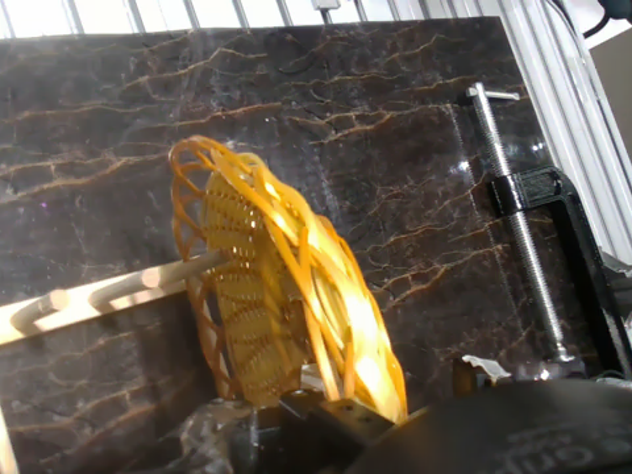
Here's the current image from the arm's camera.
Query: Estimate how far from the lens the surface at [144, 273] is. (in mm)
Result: 355 mm
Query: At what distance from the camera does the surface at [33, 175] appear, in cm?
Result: 34.8 cm
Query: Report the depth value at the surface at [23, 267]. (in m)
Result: 0.332 m
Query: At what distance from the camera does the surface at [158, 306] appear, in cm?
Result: 36.9 cm
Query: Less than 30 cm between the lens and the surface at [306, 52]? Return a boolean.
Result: False
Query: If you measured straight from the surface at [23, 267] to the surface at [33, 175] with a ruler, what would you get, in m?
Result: 0.056 m
